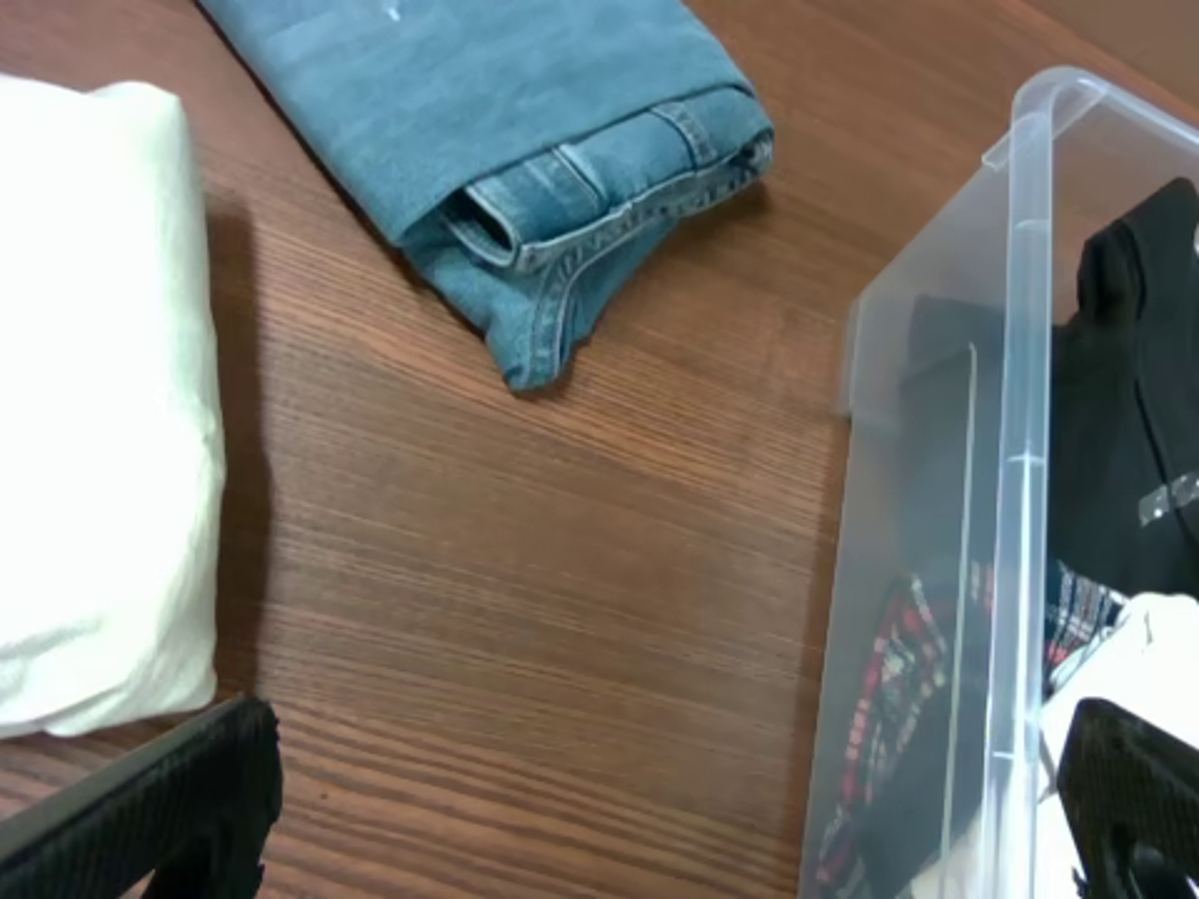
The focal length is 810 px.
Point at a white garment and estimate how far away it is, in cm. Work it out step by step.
Location: (51, 448)
Endpoints: (49, 86), (49, 730)
Span in the image = 730 - 86 = 644 px
Physical span: about 18.0 cm
Distance from the camera = focal length * physical span / span in the image = 810 * 18.0 / 644 = 22.6 cm
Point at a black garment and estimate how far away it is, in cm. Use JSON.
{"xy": [1150, 395], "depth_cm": 33.4}
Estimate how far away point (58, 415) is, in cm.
21.6
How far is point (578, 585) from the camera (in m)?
0.310
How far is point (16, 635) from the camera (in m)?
0.200
